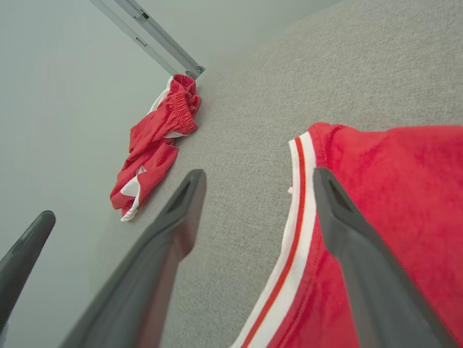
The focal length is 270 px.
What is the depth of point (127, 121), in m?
0.87
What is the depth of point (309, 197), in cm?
16.9
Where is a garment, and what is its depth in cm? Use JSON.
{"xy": [168, 123], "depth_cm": 38.4}
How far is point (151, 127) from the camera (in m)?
0.43
